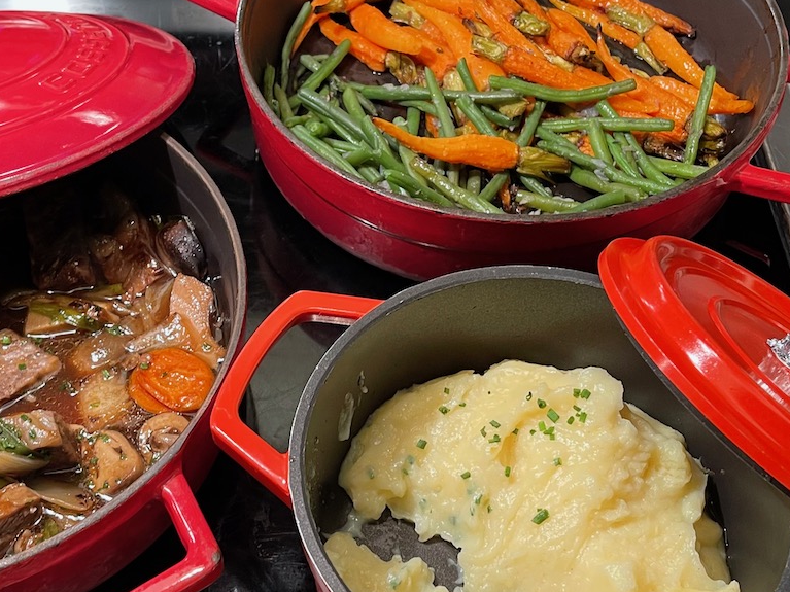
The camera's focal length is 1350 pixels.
Looking at this photo, what's the depth of the green bean at pixel <447, 91>?
a: 74.2 cm b: 38.9 cm

a

Not the length, the width: how wide is the green bean at pixel <447, 91>?

0.8 cm.

width of the roasted baby carrot at pixel <473, 150>?

1.6 cm.

I need the length of the green bean at pixel <447, 91>.
a: 20.0 cm b: 9.2 cm

b

What's the real length of the roasted baby carrot at pixel <473, 150>, longest dimension?
a: 4.7 cm b: 20.6 cm c: 9.9 cm

c

quick check: the mashed potato at pixel <543, 530> or the roasted baby carrot at pixel <473, 150> closer to cam?
a: the roasted baby carrot b: the mashed potato

b

